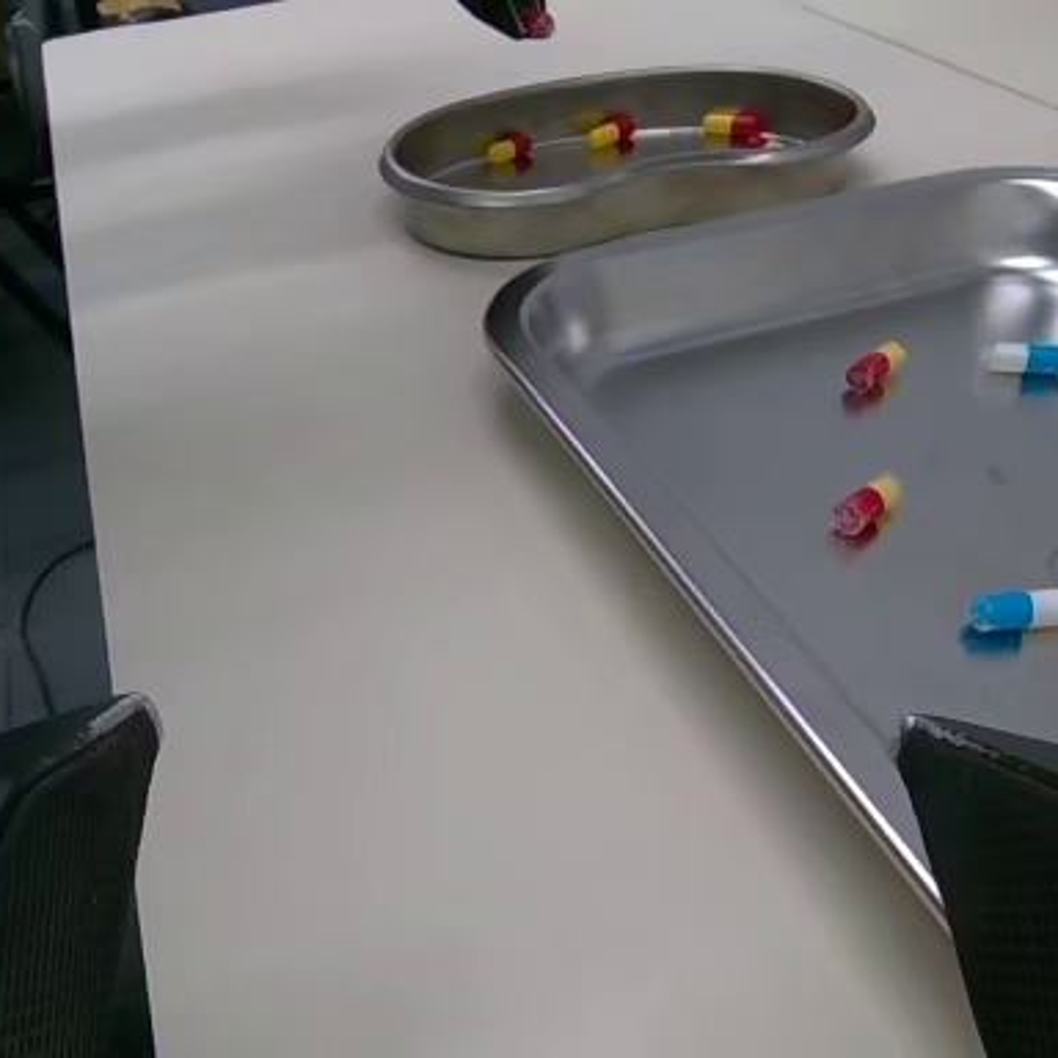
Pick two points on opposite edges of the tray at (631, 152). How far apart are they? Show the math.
Real size ~ 17.6 cm
Edges: (403, 198), (865, 105)
Size in pixels = sqrt((865 - 403)**2 + (198 - 105)**2) = 471 px
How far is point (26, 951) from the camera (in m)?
0.07
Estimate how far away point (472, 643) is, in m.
0.23
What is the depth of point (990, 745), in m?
0.09
